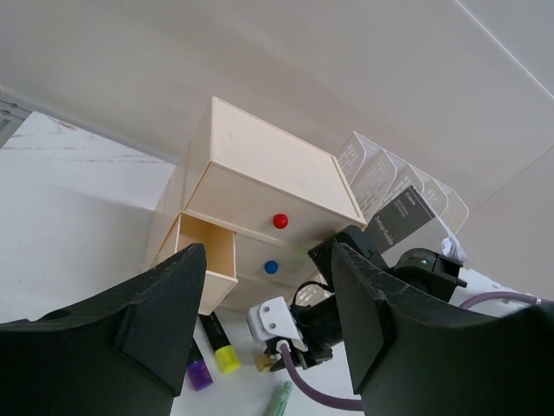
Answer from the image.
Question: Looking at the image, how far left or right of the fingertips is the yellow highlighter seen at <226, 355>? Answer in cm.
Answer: left 6.7 cm

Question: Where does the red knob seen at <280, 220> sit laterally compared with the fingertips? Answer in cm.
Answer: right 0.7 cm

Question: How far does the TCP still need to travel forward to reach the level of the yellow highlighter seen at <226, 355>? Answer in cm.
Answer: 5.8 cm

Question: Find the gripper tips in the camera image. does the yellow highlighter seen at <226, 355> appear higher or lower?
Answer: lower

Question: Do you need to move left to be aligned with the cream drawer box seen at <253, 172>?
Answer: yes

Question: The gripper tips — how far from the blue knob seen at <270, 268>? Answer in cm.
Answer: 33.1 cm

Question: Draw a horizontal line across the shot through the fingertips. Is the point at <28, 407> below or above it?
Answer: below

